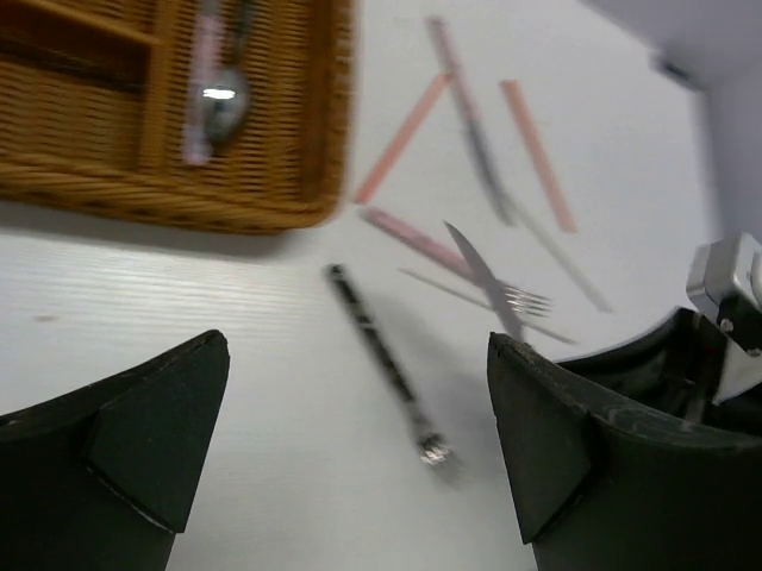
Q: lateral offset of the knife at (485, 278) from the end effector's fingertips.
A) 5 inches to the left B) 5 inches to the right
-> B) 5 inches to the right
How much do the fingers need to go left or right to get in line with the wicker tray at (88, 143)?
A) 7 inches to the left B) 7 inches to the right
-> A) 7 inches to the left
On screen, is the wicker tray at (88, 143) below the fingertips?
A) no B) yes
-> A) no
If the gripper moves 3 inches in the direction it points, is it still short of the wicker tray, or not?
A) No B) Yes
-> B) Yes
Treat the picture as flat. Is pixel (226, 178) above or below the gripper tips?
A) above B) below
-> A) above
